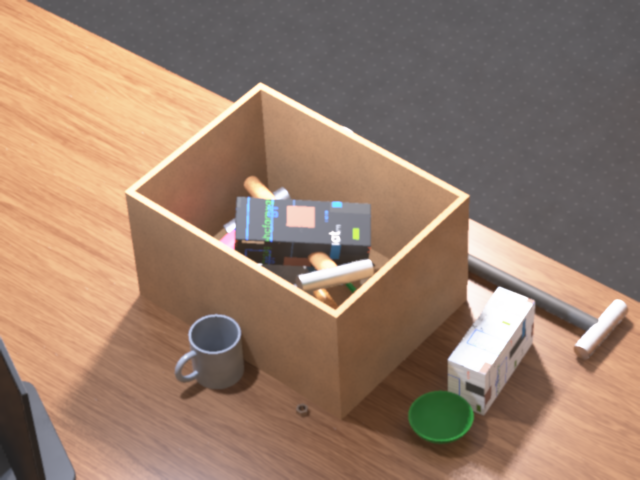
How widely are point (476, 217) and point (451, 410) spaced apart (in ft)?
5.265

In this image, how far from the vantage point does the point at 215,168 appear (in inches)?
126.56

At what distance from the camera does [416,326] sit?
10.154ft

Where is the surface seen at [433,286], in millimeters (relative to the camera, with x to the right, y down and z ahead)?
(166, 68, 3079)

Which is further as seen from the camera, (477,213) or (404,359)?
(477,213)

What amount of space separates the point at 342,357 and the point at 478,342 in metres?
0.204

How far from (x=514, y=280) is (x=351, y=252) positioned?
28.7cm

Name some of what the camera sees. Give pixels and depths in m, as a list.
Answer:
- mug [213,353]: 3.031 m
- box [301,231]: 3.031 m

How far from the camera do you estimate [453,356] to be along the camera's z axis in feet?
9.820

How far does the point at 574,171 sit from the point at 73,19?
130.1cm

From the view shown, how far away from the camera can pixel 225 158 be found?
3.224 m

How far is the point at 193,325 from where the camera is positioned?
3.070 m

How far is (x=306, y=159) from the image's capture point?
3244 millimetres

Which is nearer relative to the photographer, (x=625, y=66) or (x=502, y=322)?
(x=502, y=322)

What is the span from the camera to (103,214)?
10.989ft

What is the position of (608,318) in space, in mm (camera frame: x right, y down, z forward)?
(427, 116, 3120)

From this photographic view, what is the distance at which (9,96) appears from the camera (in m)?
3.554

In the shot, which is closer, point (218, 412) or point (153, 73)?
point (218, 412)
